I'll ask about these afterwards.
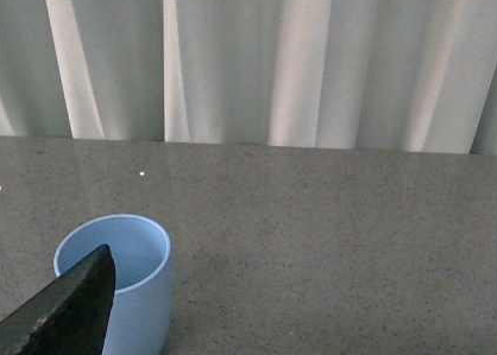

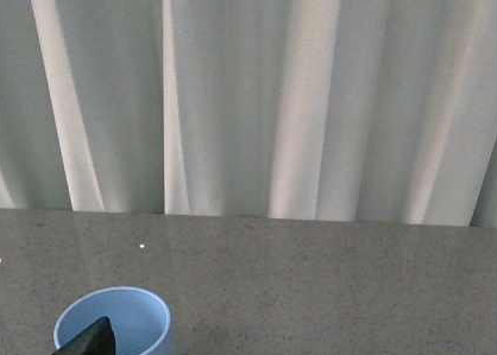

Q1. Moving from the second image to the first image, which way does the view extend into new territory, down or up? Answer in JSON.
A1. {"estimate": "down"}

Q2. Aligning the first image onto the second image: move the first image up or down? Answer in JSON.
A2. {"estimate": "down"}

